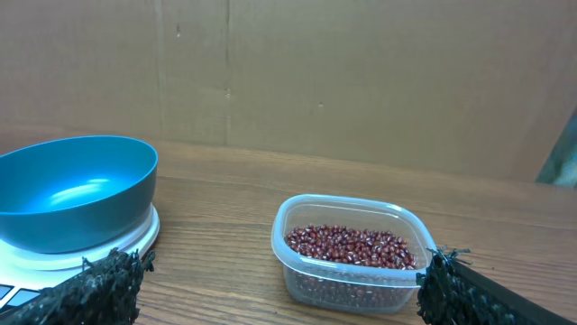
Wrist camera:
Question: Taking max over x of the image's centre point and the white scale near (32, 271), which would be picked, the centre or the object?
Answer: The centre.

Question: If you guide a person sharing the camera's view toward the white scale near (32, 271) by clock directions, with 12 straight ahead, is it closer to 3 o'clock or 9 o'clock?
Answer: 9 o'clock.

